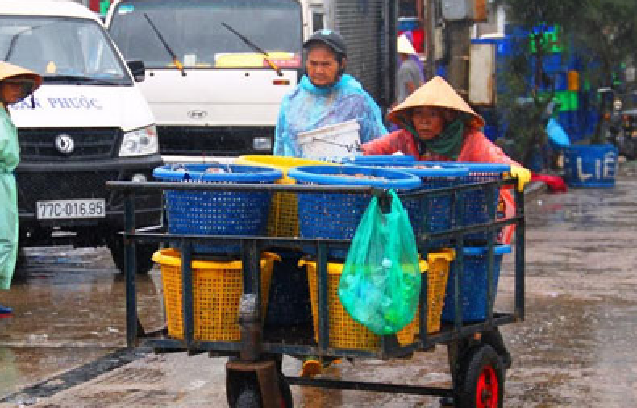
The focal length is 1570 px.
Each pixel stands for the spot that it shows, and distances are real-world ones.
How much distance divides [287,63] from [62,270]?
2.73 m

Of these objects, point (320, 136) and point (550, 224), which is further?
point (550, 224)

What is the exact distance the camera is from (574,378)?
8.30 m

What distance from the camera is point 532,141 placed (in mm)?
20419

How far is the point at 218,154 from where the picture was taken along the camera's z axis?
13.9 meters

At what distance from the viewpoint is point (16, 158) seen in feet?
33.3

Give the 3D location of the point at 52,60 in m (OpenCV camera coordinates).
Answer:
(-2.10, -1.13, 12.36)

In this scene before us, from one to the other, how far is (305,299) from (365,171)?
23.7 inches

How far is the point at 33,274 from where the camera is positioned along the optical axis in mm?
12703

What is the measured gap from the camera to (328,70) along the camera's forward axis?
861 centimetres

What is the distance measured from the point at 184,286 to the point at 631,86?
23554 millimetres

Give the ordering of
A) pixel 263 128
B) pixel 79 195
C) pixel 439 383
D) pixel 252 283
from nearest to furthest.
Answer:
pixel 252 283 → pixel 439 383 → pixel 79 195 → pixel 263 128

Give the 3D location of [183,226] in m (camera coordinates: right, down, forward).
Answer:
(-0.55, 0.09, 6.39)

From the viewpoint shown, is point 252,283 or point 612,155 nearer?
point 252,283

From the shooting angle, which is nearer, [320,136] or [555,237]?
[320,136]

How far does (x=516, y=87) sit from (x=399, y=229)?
1491 centimetres

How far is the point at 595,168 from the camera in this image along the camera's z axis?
66.8 ft

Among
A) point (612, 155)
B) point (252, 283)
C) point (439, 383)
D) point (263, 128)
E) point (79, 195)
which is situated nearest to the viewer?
point (252, 283)

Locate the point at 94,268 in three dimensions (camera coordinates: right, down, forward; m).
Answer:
(-1.87, 0.54, 13.12)

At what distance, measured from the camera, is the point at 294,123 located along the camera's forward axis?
881 cm

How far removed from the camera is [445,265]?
6.40 m

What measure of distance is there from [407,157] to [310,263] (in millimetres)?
1095

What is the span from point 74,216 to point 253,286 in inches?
219
